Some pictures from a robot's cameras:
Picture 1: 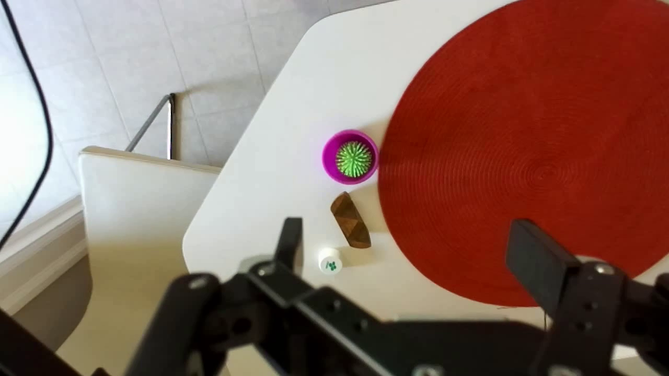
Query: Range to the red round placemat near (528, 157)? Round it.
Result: 42 cm.
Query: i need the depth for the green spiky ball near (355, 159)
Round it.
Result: 40 cm.
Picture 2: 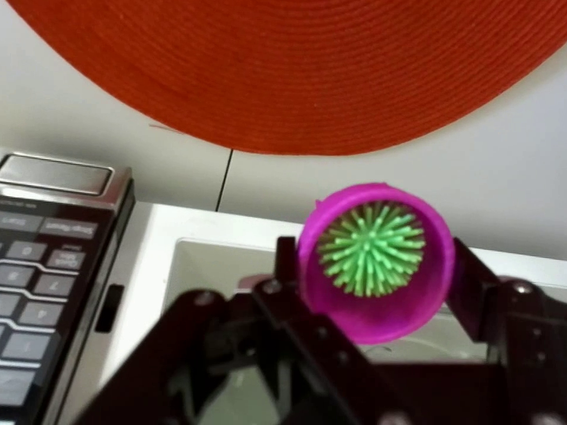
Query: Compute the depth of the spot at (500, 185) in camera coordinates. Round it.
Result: 35 cm.
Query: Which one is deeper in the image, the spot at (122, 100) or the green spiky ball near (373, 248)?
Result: The spot at (122, 100).
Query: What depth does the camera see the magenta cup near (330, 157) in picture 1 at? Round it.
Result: 40 cm.
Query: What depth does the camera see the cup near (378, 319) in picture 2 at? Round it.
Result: 16 cm.
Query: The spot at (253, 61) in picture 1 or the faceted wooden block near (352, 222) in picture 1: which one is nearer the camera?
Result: The faceted wooden block near (352, 222) in picture 1.
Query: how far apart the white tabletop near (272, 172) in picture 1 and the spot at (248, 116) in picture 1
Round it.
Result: 81 cm.
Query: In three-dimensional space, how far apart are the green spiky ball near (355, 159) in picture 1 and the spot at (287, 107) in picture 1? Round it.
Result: 9 cm.
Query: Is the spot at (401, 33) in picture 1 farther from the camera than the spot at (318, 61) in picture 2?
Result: Yep.
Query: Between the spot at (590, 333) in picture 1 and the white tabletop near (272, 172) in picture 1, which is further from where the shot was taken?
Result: The white tabletop near (272, 172) in picture 1.
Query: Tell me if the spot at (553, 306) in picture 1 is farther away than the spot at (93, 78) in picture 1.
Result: Nope.
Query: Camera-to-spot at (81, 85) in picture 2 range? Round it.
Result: 29 cm.
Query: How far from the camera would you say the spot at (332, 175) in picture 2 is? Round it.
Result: 34 cm.
